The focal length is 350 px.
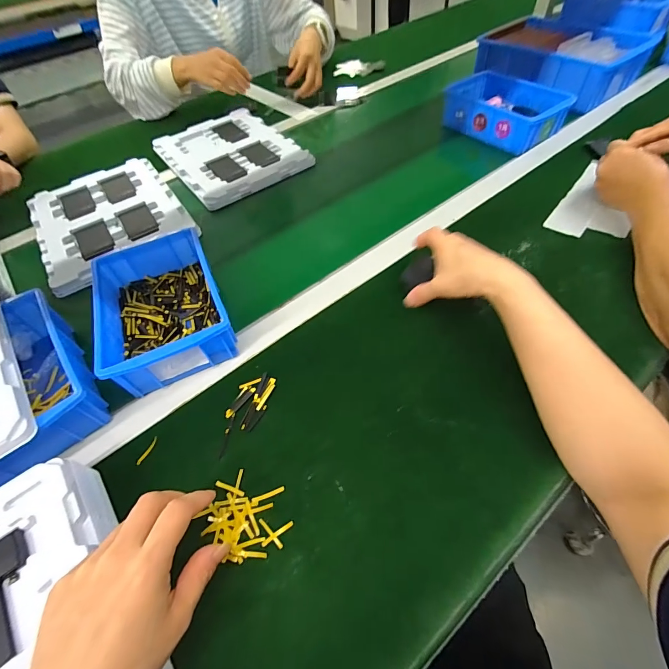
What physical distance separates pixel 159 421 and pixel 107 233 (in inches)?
14.26

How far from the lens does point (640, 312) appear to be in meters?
0.397

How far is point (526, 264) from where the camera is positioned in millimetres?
464

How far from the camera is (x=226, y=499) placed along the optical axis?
31.2cm

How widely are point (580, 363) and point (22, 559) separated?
0.461m

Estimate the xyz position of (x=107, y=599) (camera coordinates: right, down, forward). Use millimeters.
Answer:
(-130, 152, 199)

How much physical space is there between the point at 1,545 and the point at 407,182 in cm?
75.9

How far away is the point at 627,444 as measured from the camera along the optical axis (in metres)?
0.259

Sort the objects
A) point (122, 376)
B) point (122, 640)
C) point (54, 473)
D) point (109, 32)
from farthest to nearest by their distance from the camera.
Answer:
point (109, 32), point (122, 376), point (54, 473), point (122, 640)

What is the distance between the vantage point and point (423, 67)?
0.875 metres

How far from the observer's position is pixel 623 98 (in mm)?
733

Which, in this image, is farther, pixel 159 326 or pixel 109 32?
pixel 109 32

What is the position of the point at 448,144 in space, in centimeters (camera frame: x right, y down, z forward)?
(23.2, -38.5, 70.5)

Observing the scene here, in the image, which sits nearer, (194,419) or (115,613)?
(115,613)

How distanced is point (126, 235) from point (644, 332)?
2.357 feet

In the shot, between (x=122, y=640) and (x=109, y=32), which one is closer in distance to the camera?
(x=122, y=640)

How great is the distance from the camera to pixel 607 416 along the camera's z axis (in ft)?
0.890

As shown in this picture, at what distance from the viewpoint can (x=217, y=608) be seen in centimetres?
26.6

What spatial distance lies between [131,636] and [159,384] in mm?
234

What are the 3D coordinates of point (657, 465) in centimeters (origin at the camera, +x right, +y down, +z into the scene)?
(22.8, 9.2, 24.5)

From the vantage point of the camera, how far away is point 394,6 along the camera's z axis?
141.1cm

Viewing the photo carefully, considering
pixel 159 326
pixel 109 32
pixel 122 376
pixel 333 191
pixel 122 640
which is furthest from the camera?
pixel 109 32

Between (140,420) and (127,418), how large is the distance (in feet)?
0.052
